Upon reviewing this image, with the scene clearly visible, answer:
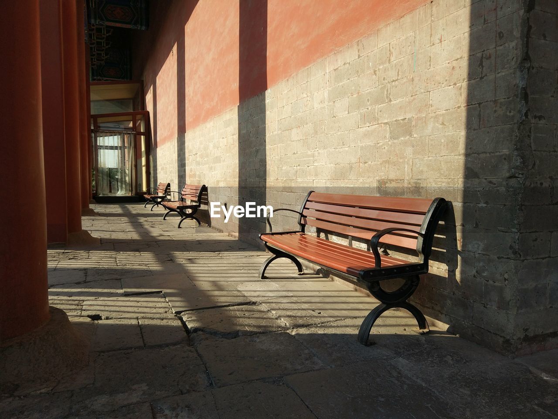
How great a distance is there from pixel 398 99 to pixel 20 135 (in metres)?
2.54

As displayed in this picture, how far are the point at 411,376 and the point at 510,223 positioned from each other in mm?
1023

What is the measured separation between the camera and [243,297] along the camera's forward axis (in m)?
3.64

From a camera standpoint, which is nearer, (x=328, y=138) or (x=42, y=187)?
(x=42, y=187)

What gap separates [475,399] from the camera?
2027 millimetres

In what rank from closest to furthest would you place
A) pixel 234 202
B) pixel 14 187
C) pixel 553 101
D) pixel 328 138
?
pixel 14 187 → pixel 553 101 → pixel 328 138 → pixel 234 202

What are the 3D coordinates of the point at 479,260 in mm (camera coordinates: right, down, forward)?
(1217, 311, 2625)

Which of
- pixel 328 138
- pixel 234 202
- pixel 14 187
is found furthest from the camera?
pixel 234 202

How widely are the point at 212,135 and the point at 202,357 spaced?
21.3 ft

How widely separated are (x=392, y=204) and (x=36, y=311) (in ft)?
7.74

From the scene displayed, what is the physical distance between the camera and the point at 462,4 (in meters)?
2.74

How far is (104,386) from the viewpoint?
2.11 m

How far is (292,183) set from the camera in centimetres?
520

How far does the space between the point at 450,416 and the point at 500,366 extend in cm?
65

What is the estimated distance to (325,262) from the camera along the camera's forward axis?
296 centimetres

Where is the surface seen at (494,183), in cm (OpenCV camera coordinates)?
(126, -15, 253)

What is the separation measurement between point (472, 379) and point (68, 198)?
20.0 feet

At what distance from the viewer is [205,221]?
30.6 ft

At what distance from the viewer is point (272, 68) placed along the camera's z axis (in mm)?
5707

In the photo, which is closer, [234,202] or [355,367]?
[355,367]

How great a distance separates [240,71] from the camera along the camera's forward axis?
683 centimetres

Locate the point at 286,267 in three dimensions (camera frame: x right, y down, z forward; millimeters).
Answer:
(86, 648, 4859)

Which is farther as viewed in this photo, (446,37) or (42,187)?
(446,37)
